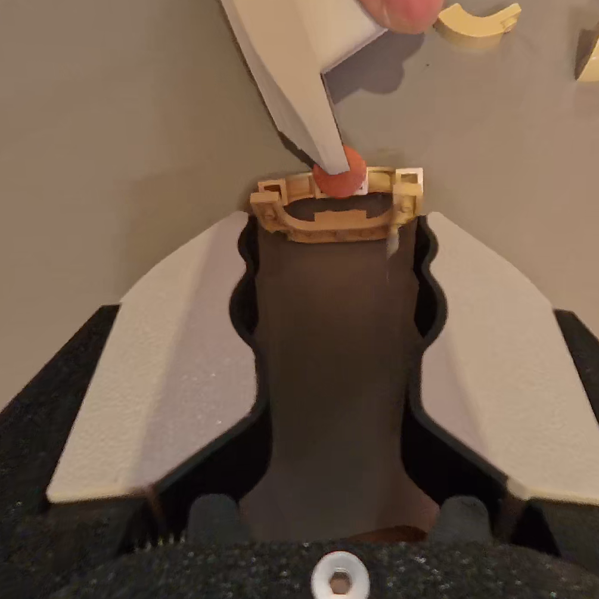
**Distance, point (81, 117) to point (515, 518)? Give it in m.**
About 0.175 metres

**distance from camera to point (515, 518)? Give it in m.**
About 0.065 metres

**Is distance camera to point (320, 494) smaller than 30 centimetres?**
Yes

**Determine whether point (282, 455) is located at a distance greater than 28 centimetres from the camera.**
No

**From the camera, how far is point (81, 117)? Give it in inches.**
About 6.7 inches

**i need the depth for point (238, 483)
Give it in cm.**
About 7.7 centimetres

